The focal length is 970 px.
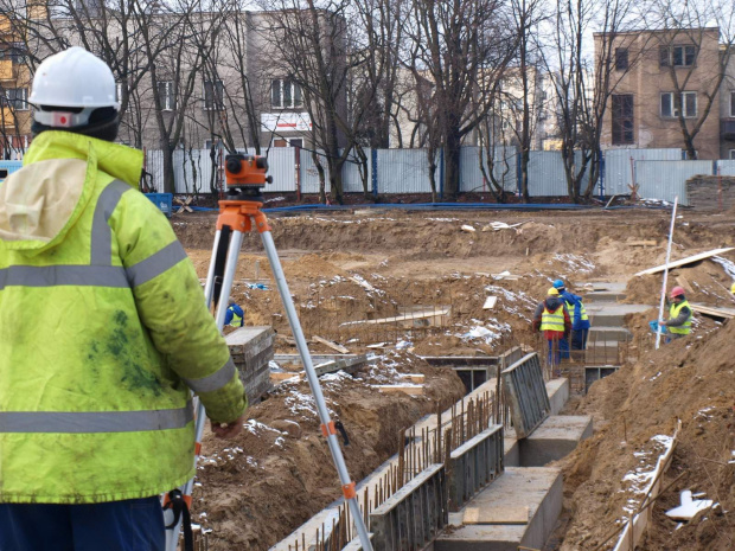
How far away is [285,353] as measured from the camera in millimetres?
12602

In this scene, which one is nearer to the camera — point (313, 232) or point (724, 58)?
point (313, 232)

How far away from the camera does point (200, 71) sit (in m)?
37.6

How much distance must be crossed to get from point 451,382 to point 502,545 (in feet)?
21.2

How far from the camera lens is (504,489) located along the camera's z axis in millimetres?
6527

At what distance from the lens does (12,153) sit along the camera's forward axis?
3372 cm

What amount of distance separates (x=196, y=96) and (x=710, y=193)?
2039 centimetres

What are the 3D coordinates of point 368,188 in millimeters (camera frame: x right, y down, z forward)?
(21, -3019, 33875)

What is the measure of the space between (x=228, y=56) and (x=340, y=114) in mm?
6969

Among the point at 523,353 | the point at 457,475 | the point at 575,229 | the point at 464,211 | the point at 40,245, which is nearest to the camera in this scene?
the point at 40,245

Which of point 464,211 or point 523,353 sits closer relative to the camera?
point 523,353

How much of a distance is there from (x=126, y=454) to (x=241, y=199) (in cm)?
150

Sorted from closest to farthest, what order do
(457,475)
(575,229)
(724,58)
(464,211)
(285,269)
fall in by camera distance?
(457,475)
(285,269)
(575,229)
(464,211)
(724,58)

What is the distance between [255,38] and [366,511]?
37672mm

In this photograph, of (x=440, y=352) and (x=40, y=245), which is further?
(x=440, y=352)

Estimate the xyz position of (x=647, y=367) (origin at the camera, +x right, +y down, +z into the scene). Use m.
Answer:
(3.14, 1.04, 10.88)

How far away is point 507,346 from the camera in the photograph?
15.1 m

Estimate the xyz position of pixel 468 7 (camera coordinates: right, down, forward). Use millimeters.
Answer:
(3288, -8690, 31500)

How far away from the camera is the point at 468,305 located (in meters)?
16.9

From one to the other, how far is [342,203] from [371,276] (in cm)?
1380

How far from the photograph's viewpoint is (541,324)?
14031 mm

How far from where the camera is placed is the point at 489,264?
77.2 feet

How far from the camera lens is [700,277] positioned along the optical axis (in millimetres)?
18141
